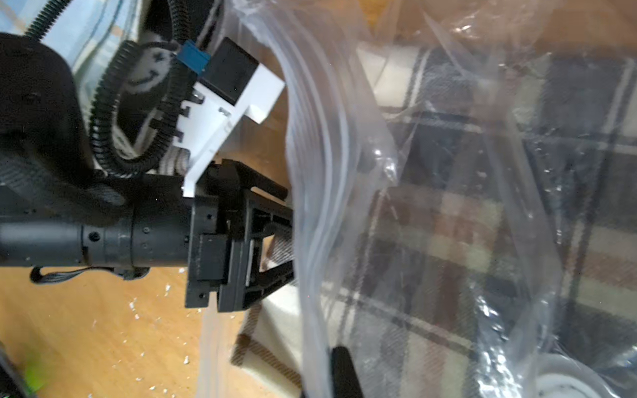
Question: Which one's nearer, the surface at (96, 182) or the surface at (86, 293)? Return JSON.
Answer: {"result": "surface at (96, 182)"}

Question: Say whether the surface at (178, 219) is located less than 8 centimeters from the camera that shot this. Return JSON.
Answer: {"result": false}

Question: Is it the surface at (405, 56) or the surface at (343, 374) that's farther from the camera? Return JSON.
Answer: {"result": "surface at (405, 56)"}

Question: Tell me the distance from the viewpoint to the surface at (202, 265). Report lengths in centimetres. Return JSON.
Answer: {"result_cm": 19.1}

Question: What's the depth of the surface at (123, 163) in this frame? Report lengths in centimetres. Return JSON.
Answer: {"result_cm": 18.5}

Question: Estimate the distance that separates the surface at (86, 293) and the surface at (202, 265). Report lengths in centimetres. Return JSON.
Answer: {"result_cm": 34.5}

